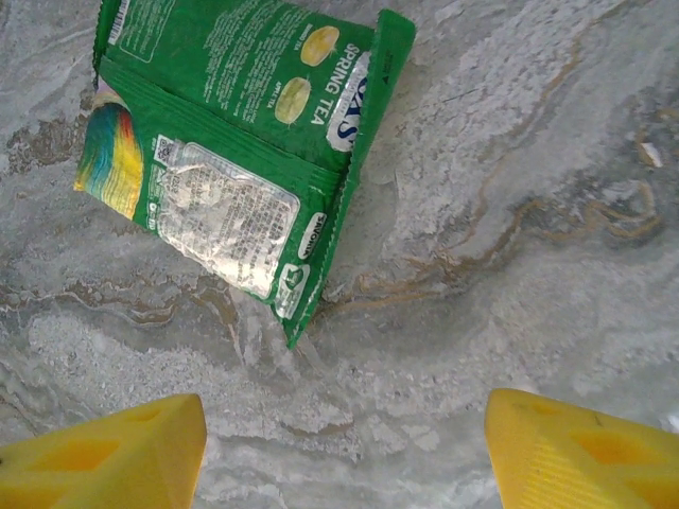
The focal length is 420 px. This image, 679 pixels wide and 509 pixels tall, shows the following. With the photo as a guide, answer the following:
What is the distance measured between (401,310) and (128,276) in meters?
0.158

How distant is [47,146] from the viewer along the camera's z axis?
9.84 inches

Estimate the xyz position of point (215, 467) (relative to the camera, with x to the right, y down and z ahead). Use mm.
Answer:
(-69, 117, 227)

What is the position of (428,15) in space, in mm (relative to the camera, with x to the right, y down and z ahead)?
(35, -97, 167)

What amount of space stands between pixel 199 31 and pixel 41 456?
16.0cm

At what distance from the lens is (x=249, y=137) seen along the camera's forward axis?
0.165 metres

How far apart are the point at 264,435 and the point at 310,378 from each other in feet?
0.143

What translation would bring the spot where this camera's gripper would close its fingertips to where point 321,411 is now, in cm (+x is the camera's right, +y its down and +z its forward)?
(-1.0, 4.1, 10.8)

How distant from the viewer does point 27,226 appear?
0.263 m

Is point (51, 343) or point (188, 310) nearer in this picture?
point (188, 310)

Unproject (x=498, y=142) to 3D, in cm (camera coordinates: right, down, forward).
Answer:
(6.2, -4.4, 16.2)

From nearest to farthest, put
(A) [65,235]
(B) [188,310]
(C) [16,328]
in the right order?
(B) [188,310]
(A) [65,235]
(C) [16,328]

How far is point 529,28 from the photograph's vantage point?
0.507 ft

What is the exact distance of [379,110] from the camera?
15.4 centimetres

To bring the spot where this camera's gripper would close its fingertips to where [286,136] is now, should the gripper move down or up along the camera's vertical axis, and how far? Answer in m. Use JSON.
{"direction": "up", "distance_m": 0.082}

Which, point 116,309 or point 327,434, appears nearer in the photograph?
point 327,434

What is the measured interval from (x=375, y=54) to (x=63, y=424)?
293mm

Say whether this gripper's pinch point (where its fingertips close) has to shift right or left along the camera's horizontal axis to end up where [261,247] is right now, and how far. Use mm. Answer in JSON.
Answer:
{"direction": "left", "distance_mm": 35}

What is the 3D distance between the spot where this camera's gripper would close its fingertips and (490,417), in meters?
0.032

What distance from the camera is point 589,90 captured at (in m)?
0.150

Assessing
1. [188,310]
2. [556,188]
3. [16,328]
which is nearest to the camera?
[556,188]

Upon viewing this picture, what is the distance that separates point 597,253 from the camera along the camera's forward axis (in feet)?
0.505

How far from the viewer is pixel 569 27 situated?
0.150 meters

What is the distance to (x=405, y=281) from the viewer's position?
18.1 cm

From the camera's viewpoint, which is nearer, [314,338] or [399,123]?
[399,123]

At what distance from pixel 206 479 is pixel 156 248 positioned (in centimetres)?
13.2

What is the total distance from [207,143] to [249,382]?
12.0 centimetres
